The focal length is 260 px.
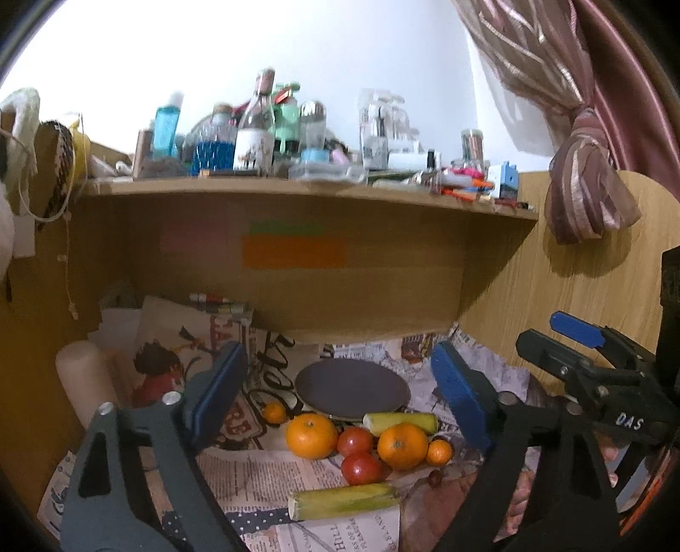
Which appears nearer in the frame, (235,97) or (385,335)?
(235,97)

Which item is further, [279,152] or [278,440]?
[279,152]

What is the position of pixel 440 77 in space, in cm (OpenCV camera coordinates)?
(26.5, -52.0, 50.6)

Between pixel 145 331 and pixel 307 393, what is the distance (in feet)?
0.950

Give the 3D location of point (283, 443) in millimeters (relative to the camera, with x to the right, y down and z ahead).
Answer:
(-79, 237, 303)

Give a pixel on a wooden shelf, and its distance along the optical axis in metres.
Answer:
(297,191), 0.278 metres

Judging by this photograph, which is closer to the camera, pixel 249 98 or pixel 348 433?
pixel 348 433

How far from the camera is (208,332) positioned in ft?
1.209

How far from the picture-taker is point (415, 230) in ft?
1.851

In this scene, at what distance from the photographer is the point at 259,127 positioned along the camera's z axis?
11.13 inches

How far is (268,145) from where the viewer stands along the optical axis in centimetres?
29.2

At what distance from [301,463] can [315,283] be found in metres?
0.348

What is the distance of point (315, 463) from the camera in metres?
0.271

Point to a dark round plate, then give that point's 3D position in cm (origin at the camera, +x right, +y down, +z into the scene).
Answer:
[352,390], at (2.2, 20.9, 43.5)

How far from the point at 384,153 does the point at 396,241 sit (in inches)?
7.68

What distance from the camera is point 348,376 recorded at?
1.564 feet

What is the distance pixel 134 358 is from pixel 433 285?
642mm

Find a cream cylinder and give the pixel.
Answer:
[85,381]

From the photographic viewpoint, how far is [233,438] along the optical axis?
0.290 metres

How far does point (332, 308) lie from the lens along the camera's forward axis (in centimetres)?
55.7
